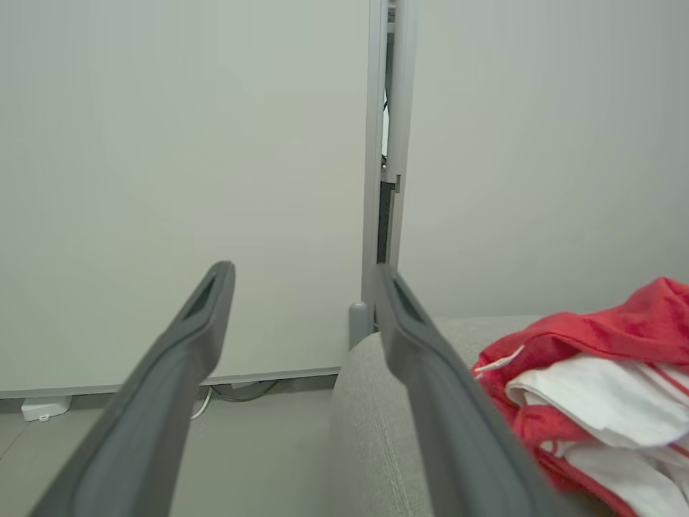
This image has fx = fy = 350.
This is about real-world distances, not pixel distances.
Straight-line distance, pixel (102, 382) to pixel (336, 259): 57.0 centimetres.
Pixel (462, 210) has a depth from the camera of 70.8 centimetres.
The depth of pixel (208, 449) exceeds that of pixel (246, 112) by 10.4 centimetres.
Seen from the camera, pixel (102, 382) lies at a depth of 70.4 centimetres.
Measured from the camera, pixel (252, 222) is 64.0 centimetres away.
Pixel (679, 55) has a depth from the camera of 65.8 centimetres.
From the lens, pixel (336, 259) is about 70.2 centimetres away.
